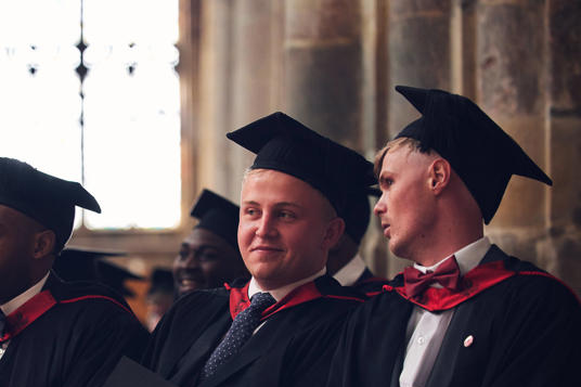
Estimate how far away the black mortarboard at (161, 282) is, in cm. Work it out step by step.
Edge pixels: (149, 280), (174, 280)
Actual span ≈ 23.1 cm
Apparent span = 174 - 149 = 25 px
Focal length ≈ 980 px
Distance from the camera = focal length × actual span / apparent span = 980 × 23.1 / 25 = 905.5 cm
